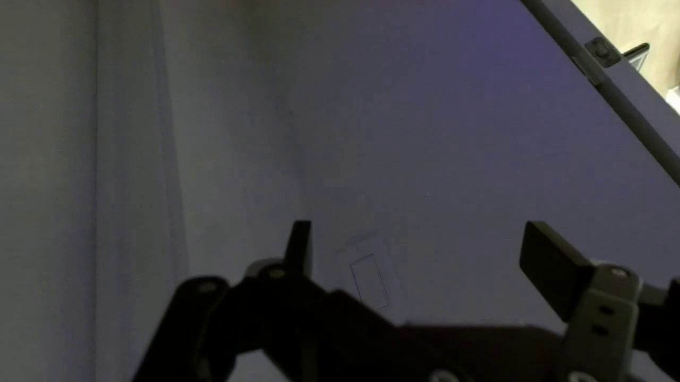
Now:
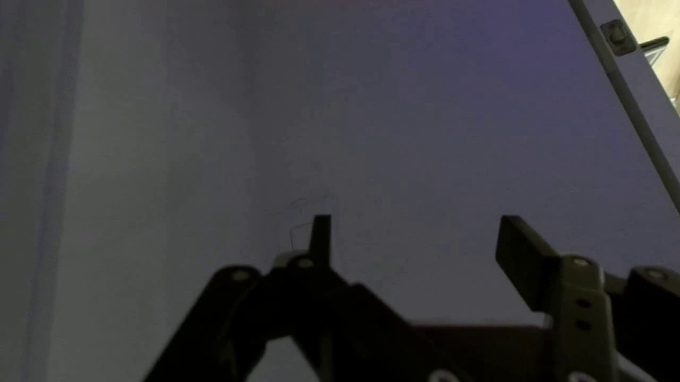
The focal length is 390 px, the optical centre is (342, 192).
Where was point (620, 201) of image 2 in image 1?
[634, 192]
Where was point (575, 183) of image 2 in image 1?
[592, 184]
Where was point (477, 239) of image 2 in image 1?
[517, 245]
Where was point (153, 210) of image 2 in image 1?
[246, 263]
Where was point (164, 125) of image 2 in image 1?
[239, 193]
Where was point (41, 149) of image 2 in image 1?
[165, 226]
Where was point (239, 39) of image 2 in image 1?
[276, 111]
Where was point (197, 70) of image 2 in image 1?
[252, 144]
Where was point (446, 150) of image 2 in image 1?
[474, 174]
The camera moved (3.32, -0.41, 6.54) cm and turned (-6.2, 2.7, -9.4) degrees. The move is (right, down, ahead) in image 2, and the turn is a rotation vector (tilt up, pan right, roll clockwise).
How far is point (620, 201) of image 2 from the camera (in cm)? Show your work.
Match in image 1: (634, 192)
Lens distortion: small
With the camera's turn undone = (634, 192) rotated by (6.2, -2.7, 9.4) degrees = (606, 195)
Shift in x = 606 - 620 = -14 px
Pixels from centre = 606 - 342 = 264 px
Depth = (focal length * move right - pixels from centre * move ahead) / shift = (390 * 3.32 - 264 * 6.54) / (-14) = (1294.8 - 1726.56) / (-14) = -431.76 / (-14) = 30.8 cm
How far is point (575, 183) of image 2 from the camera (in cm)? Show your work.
Match in image 1: (592, 184)
Lens distortion: small
With the camera's turn undone = (592, 184) rotated by (6.2, -2.7, 9.4) degrees = (569, 181)
Shift in x = 569 - 575 = -6 px, too small to triangulate
Estimated depth ≈ 32.7 cm
